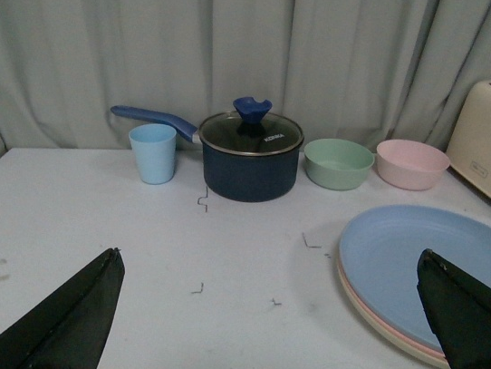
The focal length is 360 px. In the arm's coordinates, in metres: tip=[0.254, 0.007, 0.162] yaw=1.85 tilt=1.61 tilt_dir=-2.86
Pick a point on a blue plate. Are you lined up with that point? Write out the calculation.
Blue plate: at (384, 242)
Where the gripper would land, going straight down: below the picture
Offset right in the picture ≈ 0.204 m
Offset up in the picture ≈ 0.298 m
Picture right, in the arm's axes = (cos(yaw), sin(yaw)) = (cos(1.85), sin(1.85)) = (-0.276, 0.961)
Picture up, in the arm's axes = (-sin(yaw), cos(yaw)) = (-0.961, -0.276)
Move = offset right × picture right + offset up × picture up = 0.204 × (-0.276, 0.961) + 0.298 × (-0.961, -0.276) = (-0.343, 0.114) m
New position = tip + move = (0.254, 0.007) + (-0.343, 0.114) = (-0.089, 0.121) m
Distance to move = √((-0.343)² + 0.114²) = 0.361 m
Lined up (within 0.02 m)? 0.361 ≥ 0.02, so no
